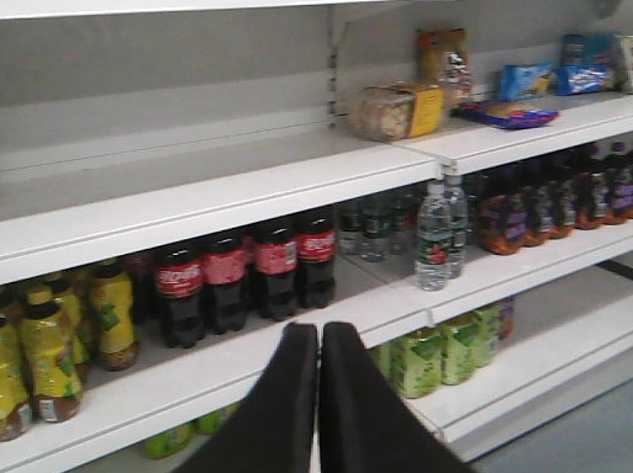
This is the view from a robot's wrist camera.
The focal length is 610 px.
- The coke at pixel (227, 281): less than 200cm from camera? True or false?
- true
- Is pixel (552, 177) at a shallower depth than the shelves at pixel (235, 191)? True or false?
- false
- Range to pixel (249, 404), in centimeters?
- 9cm
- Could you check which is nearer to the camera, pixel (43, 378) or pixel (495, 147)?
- pixel (43, 378)
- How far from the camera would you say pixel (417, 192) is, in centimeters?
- 127cm
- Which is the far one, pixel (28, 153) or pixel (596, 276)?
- pixel (596, 276)
